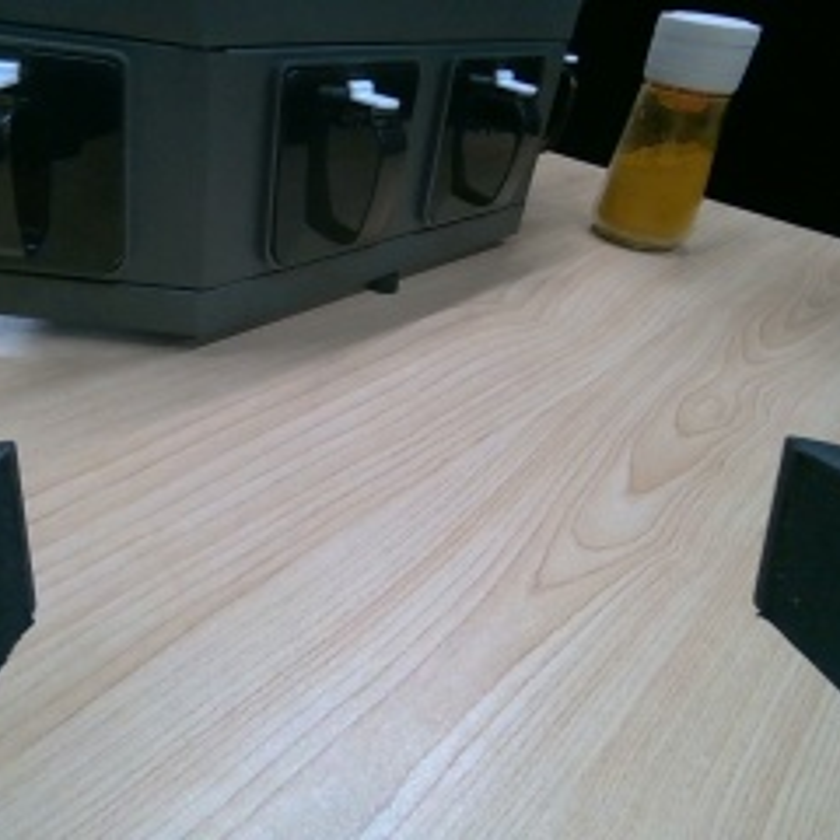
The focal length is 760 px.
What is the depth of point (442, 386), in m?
0.337
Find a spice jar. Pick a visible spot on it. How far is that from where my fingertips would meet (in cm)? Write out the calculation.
Where the fingertips would meet: at (376, 471), depth ≈ 11.4 cm
Spice jar: at (673, 127), depth ≈ 49.2 cm
Forward = object depth - fingertip depth = 49.2 - 11.4 = 37.8 cm
Right of the fingertips ≈ 22.6 cm
Down from the fingertips ≈ -19.9 cm
Total distance = √(forward² + right² + down²) = √(37.8² + 22.6² + (-19.9)²) = 48.3 cm
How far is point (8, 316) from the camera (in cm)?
35.1
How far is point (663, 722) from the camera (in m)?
0.197
